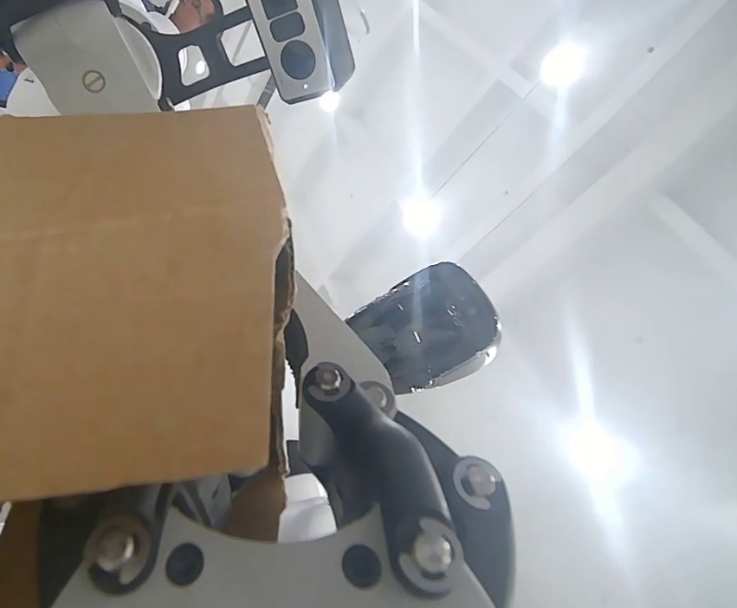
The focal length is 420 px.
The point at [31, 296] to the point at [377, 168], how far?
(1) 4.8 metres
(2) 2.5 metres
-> (1)
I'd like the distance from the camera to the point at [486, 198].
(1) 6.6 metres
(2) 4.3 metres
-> (2)
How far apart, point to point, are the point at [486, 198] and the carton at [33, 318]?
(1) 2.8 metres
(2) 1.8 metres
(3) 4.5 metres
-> (3)
